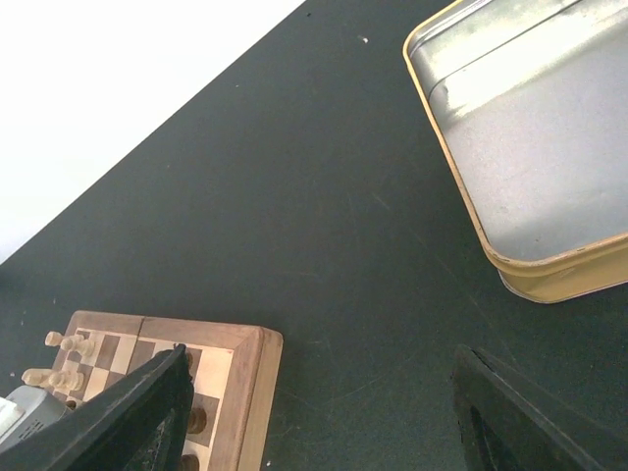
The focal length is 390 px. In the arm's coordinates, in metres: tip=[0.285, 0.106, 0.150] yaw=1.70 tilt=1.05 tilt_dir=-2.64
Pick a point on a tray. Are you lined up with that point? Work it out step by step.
Tray: pixel (522, 85)
Where the gripper would land if lowered vertically: (465, 408)
Error right in the image ≈ 0.073 m
Error up in the image ≈ 0.195 m
Image right, in the arm's axes = (cos(yaw), sin(yaw)) = (cos(1.70), sin(1.70)) = (-0.129, 0.992)
Image up, in the arm's axes = (-sin(yaw), cos(yaw)) = (-0.992, -0.129)
Move = error right * image right + error up * image up = 0.073 * (-0.129, 0.992) + 0.195 * (-0.992, -0.129) = (-0.203, 0.047) m
Goal = tip + move = (0.285, 0.106) + (-0.203, 0.047) = (0.082, 0.153) m
Distance to move = sqrt((-0.203)^2 + 0.047^2) = 0.208 m
Lined up (within 0.02 m)? 0.208 >= 0.02, so no
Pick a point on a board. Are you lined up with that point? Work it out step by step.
Board: pixel (234, 367)
Where the gripper would land if lowered vertically: (465, 408)
Error right in the image ≈ -0.146 m
Error up in the image ≈ 0.030 m
Image right, in the arm's axes = (cos(yaw), sin(yaw)) = (cos(1.70), sin(1.70)) = (-0.129, 0.992)
Image up, in the arm's axes = (-sin(yaw), cos(yaw)) = (-0.992, -0.129)
Move = error right * image right + error up * image up = -0.146 * (-0.129, 0.992) + 0.030 * (-0.992, -0.129) = (-0.011, -0.149) m
Goal = tip + move = (0.285, 0.106) + (-0.011, -0.149) = (0.274, -0.043) m
Distance to move = sqrt((-0.011)^2 + (-0.149)^2) = 0.149 m
Lined up (within 0.02 m)? 0.149 >= 0.02, so no
